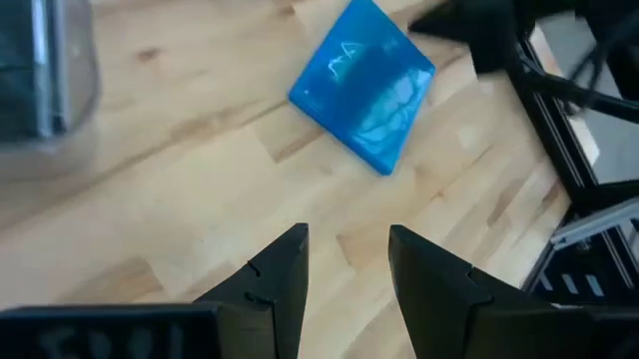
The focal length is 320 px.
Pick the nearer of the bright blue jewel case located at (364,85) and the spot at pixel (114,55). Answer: spot at pixel (114,55)
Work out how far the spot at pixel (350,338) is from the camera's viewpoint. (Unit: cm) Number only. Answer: 30.6
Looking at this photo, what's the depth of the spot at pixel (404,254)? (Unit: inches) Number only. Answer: 3.6
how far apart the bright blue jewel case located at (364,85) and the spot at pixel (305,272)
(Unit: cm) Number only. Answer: 30.8
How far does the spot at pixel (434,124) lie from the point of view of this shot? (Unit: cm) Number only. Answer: 41.7
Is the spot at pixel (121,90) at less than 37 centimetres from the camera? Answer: Yes.
